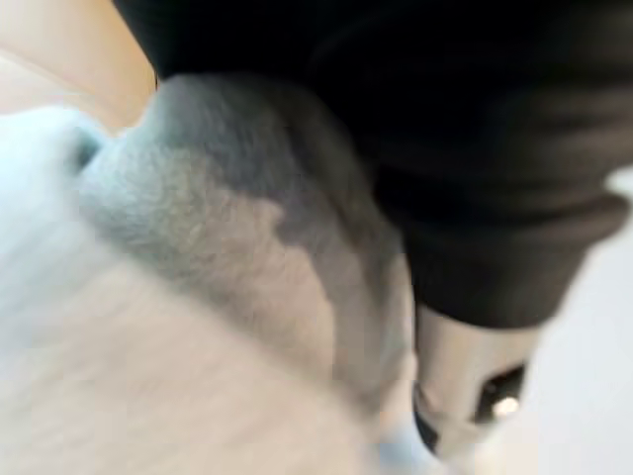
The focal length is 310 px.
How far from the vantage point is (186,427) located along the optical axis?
0.202 feet

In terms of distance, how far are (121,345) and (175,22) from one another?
0.068m

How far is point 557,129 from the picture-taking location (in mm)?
43

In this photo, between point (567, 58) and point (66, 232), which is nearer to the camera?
point (567, 58)

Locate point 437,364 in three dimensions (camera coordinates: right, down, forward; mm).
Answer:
(29, 27, 79)

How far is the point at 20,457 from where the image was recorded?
0.171ft

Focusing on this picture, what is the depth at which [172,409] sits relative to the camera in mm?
61

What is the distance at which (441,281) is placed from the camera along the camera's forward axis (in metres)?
0.066

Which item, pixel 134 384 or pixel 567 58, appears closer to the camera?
pixel 567 58

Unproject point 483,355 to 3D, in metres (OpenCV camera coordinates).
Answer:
(0.037, 0.023, 0.072)

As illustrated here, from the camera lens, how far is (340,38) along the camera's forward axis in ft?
0.189

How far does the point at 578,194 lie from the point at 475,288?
0.92 inches

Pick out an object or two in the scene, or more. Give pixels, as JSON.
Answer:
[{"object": "bunched cloth", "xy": [248, 257]}]

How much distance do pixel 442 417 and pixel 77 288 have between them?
0.093 meters

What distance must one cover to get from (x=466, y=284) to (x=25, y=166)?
91 millimetres

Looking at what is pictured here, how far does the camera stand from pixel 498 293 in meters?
0.062

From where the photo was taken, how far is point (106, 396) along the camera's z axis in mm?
58
